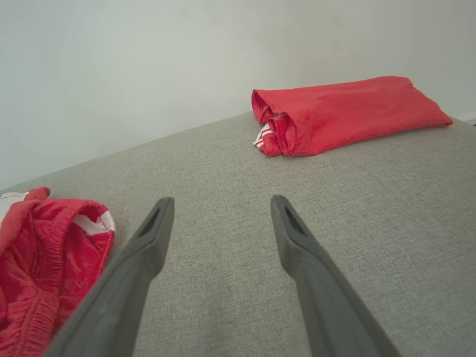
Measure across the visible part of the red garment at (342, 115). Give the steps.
Real size ≈ 20.6 cm
Endpoints: (265, 124), (438, 106)
Size in the image = √((438 − 265)² + (124 − 106)²) = 174 px
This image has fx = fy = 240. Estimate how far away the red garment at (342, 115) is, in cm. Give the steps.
Depth = focal length × real size ÷ size in the image = 240 × 20.6 ÷ 174 = 28.4 cm
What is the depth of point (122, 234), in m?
0.233
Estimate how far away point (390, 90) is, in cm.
30.8
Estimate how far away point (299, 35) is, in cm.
52.7
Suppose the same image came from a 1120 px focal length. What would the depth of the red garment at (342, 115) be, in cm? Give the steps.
Depth = focal length × real size ÷ size in the image = 1120 × 20.6 ÷ 174 = 132.6 cm
